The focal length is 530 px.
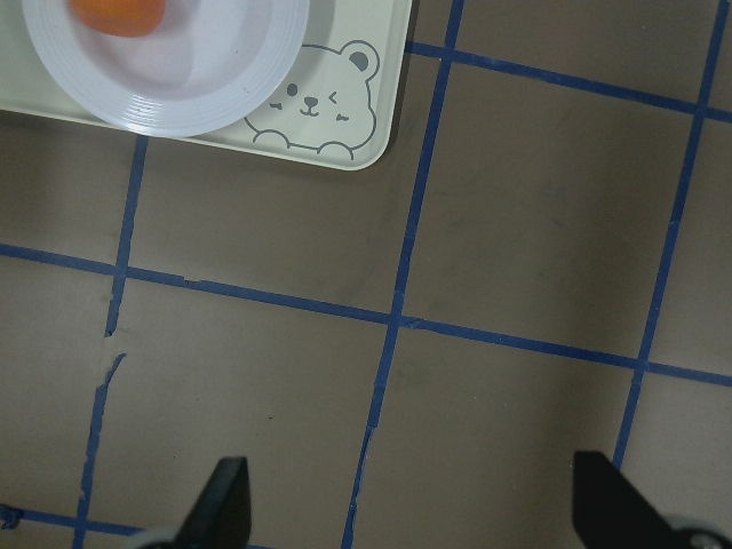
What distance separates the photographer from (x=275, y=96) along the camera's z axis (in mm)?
456

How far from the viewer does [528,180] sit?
0.476 m

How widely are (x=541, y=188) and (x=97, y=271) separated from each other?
39.6cm

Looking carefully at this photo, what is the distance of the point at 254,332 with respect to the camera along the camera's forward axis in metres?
0.475

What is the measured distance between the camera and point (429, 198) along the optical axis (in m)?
0.473

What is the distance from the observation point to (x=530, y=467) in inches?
19.95

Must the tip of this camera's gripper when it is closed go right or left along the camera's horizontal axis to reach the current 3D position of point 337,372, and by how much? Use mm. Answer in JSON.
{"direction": "left", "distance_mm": 40}

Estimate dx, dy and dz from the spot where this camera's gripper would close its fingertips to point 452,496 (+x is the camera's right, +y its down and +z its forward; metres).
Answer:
(0.068, 0.154, 0.346)

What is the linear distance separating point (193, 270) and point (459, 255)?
0.235m

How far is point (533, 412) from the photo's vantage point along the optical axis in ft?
1.643

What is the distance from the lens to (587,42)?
0.465 metres

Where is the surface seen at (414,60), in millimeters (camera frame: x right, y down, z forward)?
(40, -185, 459)

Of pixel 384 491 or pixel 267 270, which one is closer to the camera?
pixel 267 270

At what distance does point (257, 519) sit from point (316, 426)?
0.105 m

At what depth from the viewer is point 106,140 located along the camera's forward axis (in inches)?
17.84

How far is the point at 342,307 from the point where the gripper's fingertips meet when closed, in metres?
0.323

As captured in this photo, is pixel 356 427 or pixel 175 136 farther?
pixel 356 427

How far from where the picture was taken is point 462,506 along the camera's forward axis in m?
0.508

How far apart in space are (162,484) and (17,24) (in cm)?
41.6

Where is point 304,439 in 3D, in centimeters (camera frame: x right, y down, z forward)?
(-5.9, 15.2, 49.1)

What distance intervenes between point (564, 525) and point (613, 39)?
0.454 m

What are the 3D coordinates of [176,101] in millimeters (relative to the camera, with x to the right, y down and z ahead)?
(-163, -147, 452)

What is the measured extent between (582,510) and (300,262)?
1.182 feet

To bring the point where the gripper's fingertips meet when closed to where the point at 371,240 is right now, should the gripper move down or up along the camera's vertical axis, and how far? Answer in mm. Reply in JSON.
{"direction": "up", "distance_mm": 88}
